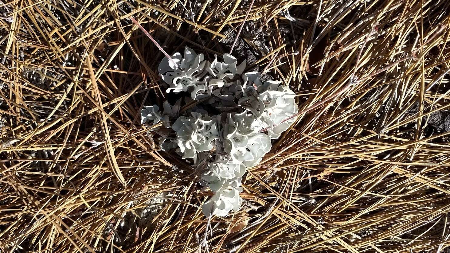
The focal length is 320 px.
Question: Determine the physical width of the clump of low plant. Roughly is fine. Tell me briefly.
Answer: The clump of low plant: about 0.17 metres.

